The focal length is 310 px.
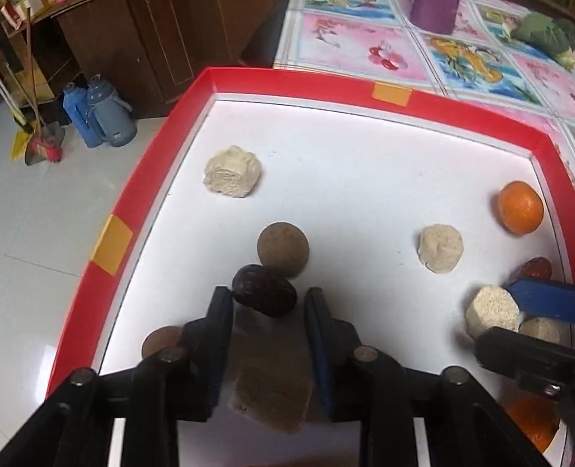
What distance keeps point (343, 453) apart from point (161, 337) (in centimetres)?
8.7

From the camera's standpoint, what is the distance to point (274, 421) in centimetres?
9.1

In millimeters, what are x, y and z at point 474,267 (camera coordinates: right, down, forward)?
(98, 19, 140)

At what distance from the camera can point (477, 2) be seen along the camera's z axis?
0.334 m

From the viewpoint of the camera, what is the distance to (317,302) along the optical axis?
0.353 ft

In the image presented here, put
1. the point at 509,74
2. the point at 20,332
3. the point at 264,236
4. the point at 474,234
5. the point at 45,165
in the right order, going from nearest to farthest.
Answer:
the point at 264,236 → the point at 474,234 → the point at 509,74 → the point at 20,332 → the point at 45,165

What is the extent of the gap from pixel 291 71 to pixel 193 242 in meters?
0.123

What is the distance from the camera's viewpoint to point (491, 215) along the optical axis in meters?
0.156

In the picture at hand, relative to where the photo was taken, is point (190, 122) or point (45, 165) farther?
point (45, 165)

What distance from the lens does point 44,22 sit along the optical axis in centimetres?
95.8

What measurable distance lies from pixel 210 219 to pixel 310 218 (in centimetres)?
5.1

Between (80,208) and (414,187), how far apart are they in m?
1.407

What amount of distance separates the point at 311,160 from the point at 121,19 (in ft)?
4.239

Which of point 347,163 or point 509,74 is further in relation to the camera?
point 509,74

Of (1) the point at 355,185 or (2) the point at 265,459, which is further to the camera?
(1) the point at 355,185

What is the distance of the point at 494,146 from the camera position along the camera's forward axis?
7.32 inches

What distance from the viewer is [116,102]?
1.165 m

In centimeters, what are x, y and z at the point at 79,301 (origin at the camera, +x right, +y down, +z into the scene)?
(-8.6, 3.0, 10.5)

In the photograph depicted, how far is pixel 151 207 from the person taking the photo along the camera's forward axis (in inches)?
5.88

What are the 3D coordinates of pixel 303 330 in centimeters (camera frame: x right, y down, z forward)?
(0.7, 4.1, 12.5)

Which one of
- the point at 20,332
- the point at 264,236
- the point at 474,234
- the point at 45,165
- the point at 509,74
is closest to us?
the point at 264,236

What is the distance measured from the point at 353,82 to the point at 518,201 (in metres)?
0.124

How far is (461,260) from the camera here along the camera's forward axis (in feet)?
0.467
